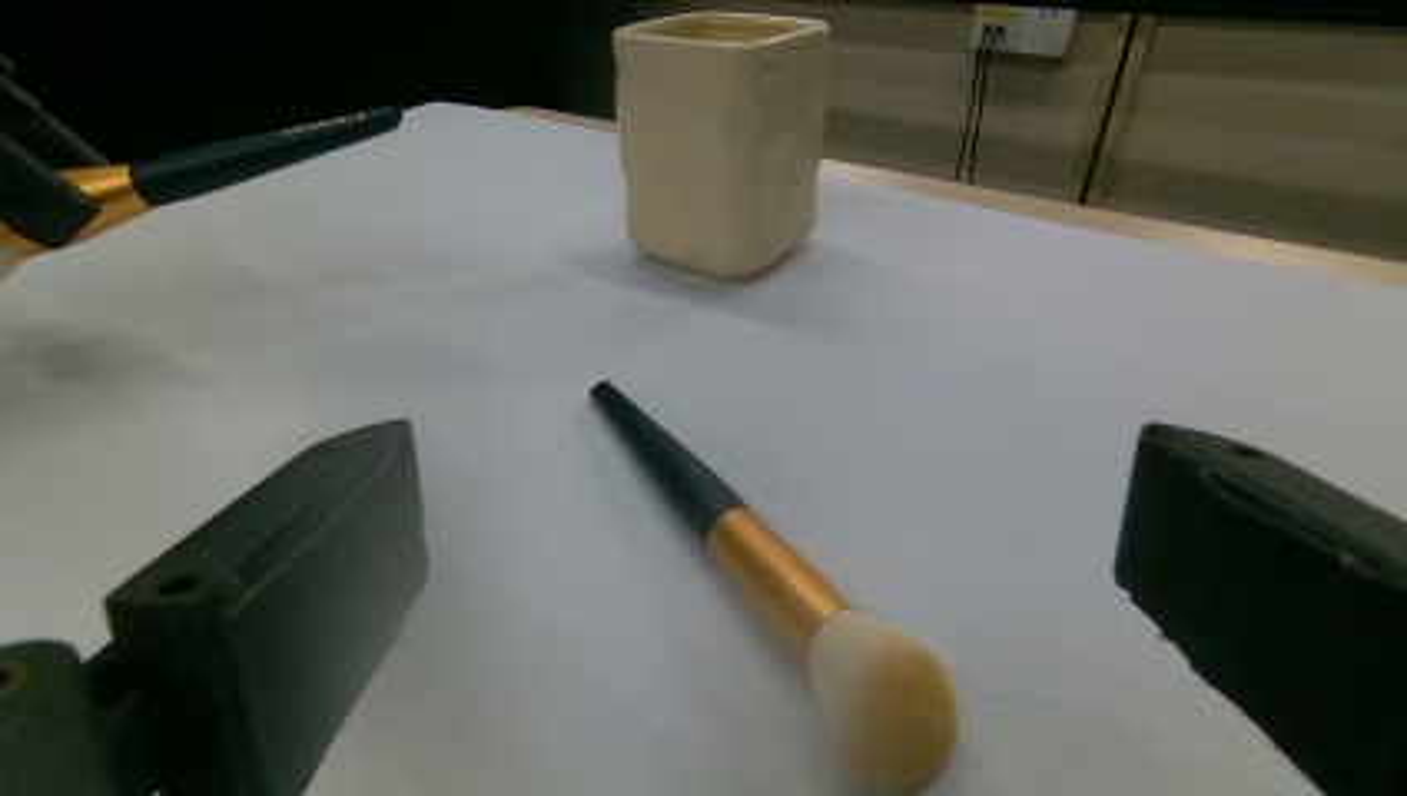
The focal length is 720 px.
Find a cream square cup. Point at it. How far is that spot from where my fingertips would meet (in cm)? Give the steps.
Where the fingertips would meet: at (759, 439), depth ≈ 11.2 cm
Cream square cup: at (721, 74), depth ≈ 29.5 cm
Forward = object depth - fingertip depth = 29.5 - 11.2 = 18.3 cm
Right of the fingertips ≈ -0.1 cm
Down from the fingertips ≈ -13.9 cm
Straight-line distance = √(forward² + right² + down²) = √(18.3² + (-0.1)² + (-13.9)²) = 23.0 cm
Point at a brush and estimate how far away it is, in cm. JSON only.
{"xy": [887, 701], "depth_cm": 14.5}
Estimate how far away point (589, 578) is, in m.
0.20
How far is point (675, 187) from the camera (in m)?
0.34
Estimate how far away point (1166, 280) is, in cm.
34.9
